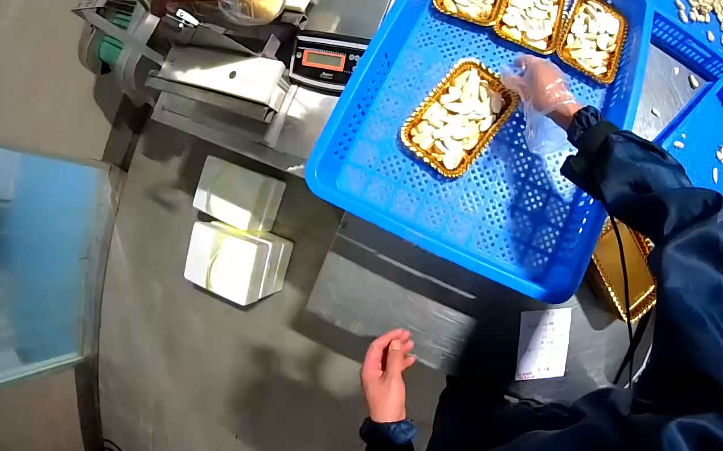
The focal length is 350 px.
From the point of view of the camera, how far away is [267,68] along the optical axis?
1.819 feet

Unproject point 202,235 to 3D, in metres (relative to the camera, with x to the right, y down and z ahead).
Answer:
(-0.588, 0.044, 1.199)

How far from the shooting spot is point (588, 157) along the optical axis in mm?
337

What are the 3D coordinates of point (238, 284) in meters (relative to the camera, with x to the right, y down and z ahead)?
(-0.422, 0.203, 1.133)

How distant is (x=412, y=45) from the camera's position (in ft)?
1.794

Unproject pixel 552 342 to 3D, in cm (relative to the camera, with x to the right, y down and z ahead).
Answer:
(36.8, 23.9, 58.9)

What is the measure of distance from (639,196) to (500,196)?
25.8cm

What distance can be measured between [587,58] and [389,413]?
651mm

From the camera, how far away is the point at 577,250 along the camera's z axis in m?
0.426

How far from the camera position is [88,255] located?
167.6 cm

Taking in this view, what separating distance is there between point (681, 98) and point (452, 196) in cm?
65.0

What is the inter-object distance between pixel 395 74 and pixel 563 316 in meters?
0.552

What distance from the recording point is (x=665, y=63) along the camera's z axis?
1.713 feet

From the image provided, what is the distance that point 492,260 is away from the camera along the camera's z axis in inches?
20.31

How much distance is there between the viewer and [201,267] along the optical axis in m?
1.159

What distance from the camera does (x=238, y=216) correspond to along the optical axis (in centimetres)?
128.0

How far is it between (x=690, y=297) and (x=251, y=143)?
81.7 centimetres

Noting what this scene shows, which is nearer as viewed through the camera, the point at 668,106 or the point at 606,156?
the point at 606,156

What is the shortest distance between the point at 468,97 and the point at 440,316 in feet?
1.290
